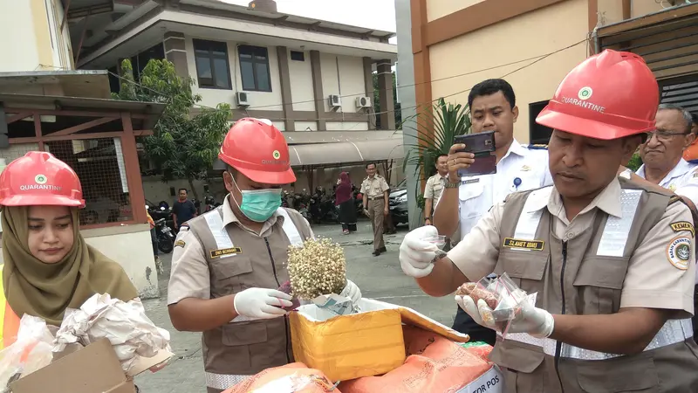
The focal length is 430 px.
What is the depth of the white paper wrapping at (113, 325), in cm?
134.3
